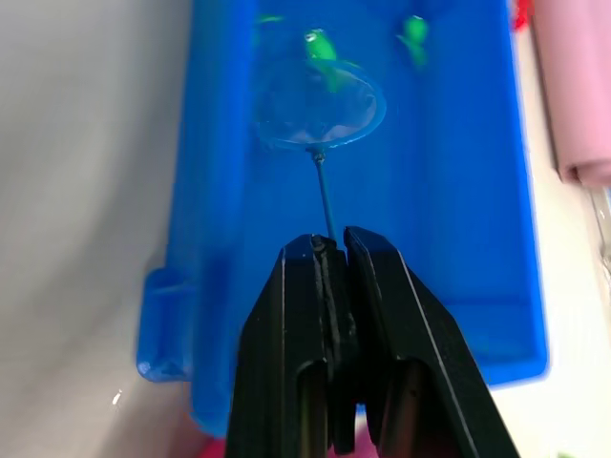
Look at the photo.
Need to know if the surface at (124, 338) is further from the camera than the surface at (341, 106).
Nope.
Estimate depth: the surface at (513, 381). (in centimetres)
19.4 cm.
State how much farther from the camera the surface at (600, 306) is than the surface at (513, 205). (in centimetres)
25.4 cm.
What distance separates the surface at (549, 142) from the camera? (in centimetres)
47.0 cm.
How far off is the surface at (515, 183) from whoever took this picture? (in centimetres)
21.9 cm.
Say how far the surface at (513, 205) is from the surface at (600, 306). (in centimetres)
37.9 cm.
